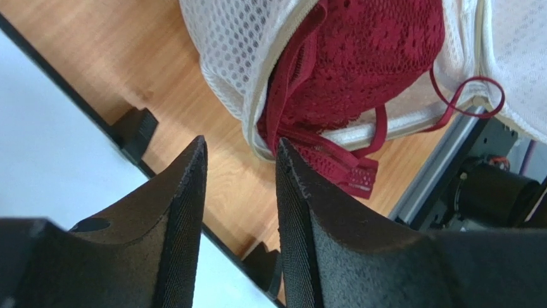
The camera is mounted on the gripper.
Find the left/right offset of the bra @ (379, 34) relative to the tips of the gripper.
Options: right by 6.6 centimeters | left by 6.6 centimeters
right by 6.6 centimeters
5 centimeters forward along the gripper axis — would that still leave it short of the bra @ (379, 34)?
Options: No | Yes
Yes
